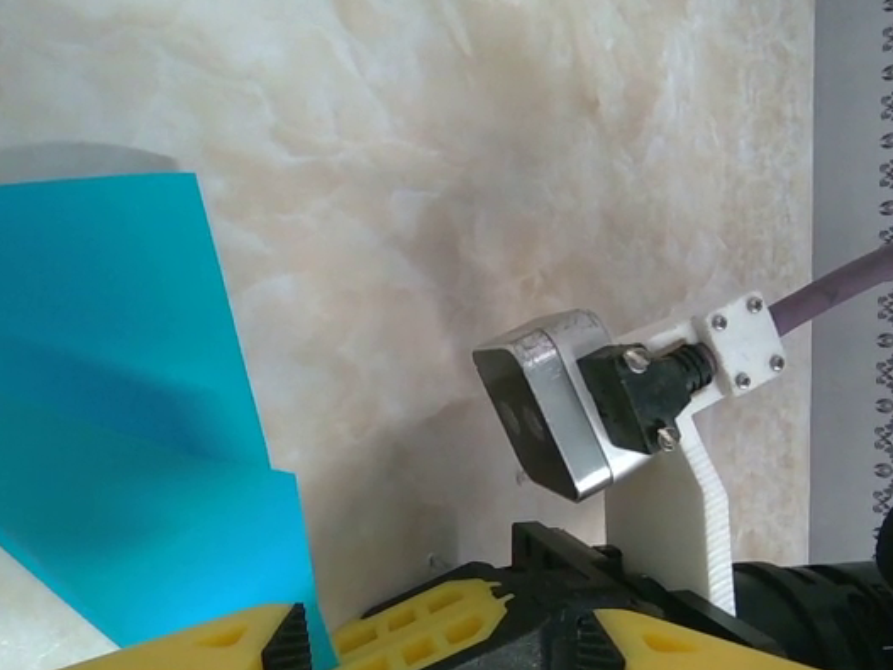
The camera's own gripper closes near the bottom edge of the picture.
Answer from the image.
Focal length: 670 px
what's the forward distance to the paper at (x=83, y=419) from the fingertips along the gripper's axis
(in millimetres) 41
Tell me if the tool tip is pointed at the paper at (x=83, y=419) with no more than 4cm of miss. no
